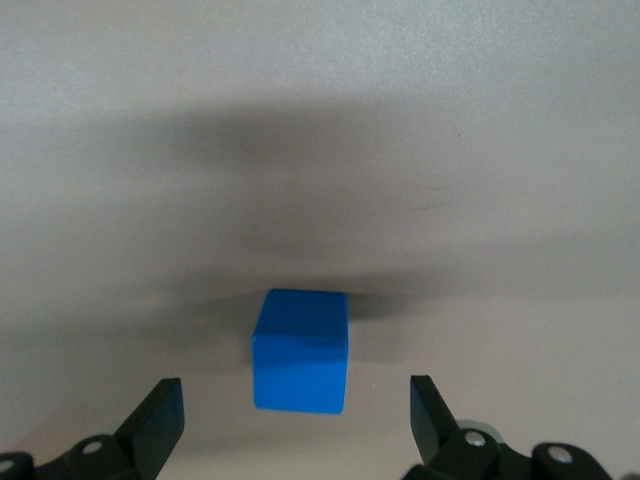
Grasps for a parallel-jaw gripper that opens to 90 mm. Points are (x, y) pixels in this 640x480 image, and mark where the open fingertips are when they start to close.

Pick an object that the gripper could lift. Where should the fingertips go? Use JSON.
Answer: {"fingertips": [[243, 340], [362, 345]]}

